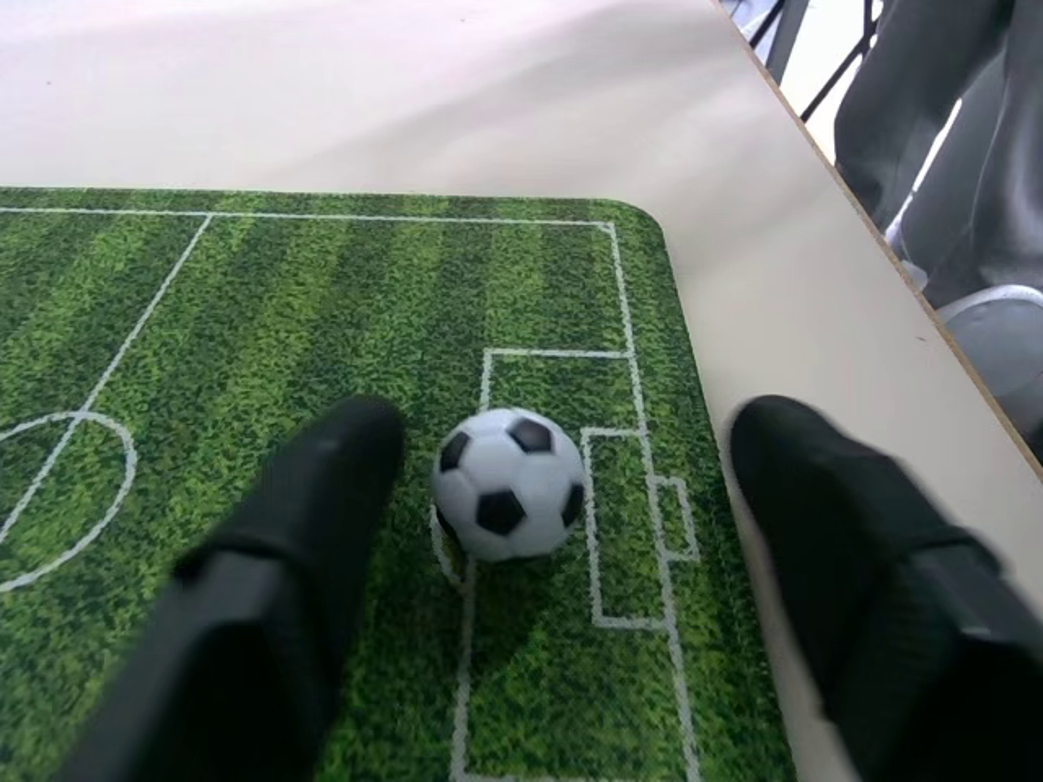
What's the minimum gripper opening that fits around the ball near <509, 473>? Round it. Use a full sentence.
The ball near <509, 473> has a width of 2 cm.
